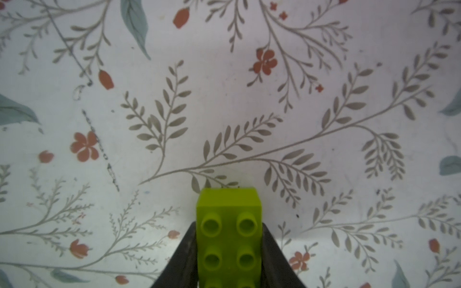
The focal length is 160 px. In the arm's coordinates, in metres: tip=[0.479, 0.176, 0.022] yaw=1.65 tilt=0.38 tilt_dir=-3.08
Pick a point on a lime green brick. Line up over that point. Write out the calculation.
Lime green brick: pixel (229, 239)
Going straight down, the gripper lands at: (229, 232)
Offset right in the image ≈ 0.000 m
Offset up in the image ≈ 0.009 m, ignoring height (the point only appears below the landing spot because of the viewpoint)
Image right, in the arm's axes = (cos(yaw), sin(yaw)) = (cos(1.65), sin(1.65)) = (-0.079, 0.997)
Image up, in the arm's axes = (-sin(yaw), cos(yaw)) = (-0.997, -0.079)
Move = offset right * image right + offset up * image up = 0.000 * (-0.079, 0.997) + 0.009 * (-0.997, -0.079) = (-0.009, -0.001) m
Goal = tip + move = (0.479, 0.176) + (-0.009, -0.001) = (0.470, 0.175) m
Distance to move = sqrt((-0.009)^2 + (-0.001)^2) = 0.009 m
Already lined up (within 0.02 m)? 0.009 < 0.02, so yes
